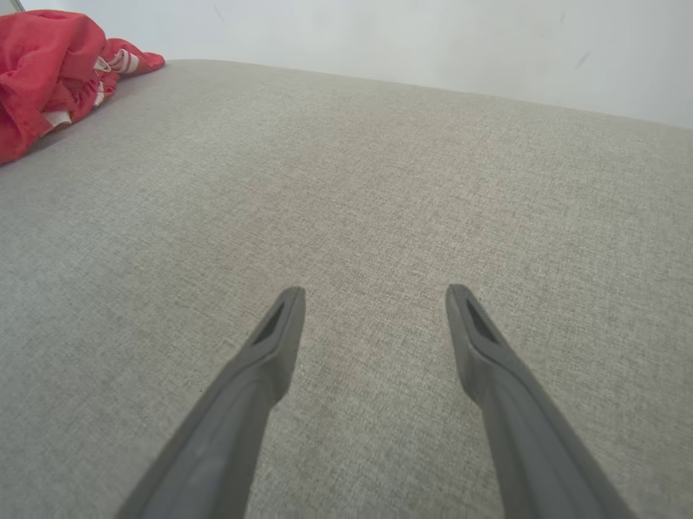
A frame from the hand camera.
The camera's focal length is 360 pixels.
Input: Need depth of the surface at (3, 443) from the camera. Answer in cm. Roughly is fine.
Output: 14 centimetres or so.
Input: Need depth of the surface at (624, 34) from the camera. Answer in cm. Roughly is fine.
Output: 35 centimetres or so.
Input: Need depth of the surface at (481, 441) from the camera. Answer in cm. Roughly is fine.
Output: 10 centimetres or so.
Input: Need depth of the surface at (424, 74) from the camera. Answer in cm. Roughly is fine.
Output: 51 centimetres or so.
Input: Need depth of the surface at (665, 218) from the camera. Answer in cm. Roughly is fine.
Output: 16 centimetres or so.
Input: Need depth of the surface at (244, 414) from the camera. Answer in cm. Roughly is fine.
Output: 7 centimetres or so.
